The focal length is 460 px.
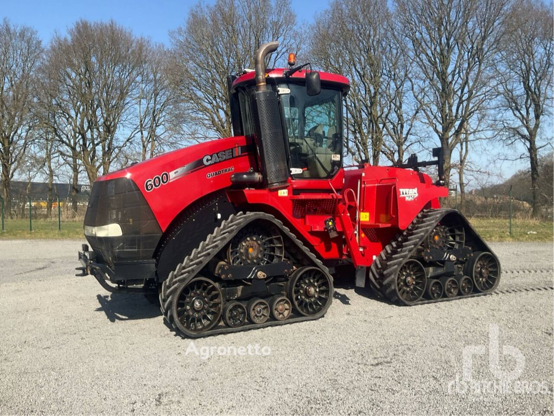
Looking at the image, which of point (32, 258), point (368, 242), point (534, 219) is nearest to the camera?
point (368, 242)

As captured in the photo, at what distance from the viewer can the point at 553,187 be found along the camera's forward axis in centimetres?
2445

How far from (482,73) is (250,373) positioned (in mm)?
22549

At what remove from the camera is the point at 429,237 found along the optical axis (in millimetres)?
6566

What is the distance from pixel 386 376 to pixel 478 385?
730mm

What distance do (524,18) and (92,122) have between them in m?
24.7

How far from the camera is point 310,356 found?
438cm

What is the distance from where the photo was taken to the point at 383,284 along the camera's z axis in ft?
20.3

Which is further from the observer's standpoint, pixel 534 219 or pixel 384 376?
pixel 534 219

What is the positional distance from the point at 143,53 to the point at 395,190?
25627 mm

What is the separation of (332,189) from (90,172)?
25.3 m

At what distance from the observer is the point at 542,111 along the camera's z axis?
26.8 meters

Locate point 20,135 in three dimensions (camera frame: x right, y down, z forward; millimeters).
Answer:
(-16464, -4646, 29484)

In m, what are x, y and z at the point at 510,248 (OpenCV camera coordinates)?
(6.67, 1.15, 13.12)

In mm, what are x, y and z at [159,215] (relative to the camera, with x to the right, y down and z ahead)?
(-1277, 77, 4980)

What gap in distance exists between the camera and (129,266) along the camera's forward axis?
488cm

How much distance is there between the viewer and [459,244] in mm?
7016

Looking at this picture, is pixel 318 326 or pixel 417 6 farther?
pixel 417 6

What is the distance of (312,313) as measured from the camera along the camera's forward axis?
5543 mm

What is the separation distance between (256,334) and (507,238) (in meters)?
13.7

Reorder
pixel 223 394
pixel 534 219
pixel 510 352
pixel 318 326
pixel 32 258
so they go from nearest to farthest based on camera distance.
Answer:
pixel 223 394
pixel 510 352
pixel 318 326
pixel 32 258
pixel 534 219

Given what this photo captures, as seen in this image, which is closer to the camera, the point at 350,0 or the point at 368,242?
the point at 368,242

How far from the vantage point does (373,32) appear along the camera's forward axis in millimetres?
22875
